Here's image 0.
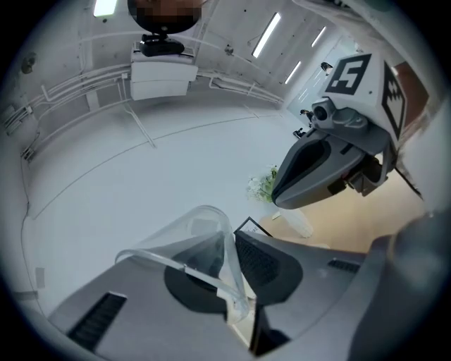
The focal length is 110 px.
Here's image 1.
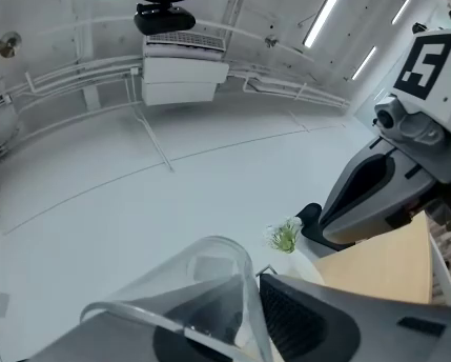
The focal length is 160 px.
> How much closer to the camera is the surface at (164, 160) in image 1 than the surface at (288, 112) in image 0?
265.6 centimetres
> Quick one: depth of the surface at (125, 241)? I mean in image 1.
approximately 91.4 centimetres
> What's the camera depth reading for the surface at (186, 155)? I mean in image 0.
approximately 100.0 centimetres
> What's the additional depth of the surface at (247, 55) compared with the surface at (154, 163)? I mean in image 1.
approximately 97.4 centimetres
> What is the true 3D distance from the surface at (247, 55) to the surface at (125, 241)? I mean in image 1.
approximately 299.9 centimetres
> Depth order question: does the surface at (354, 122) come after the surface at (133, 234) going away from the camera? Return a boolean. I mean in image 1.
true
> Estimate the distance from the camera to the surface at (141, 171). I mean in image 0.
approximately 74.6 centimetres
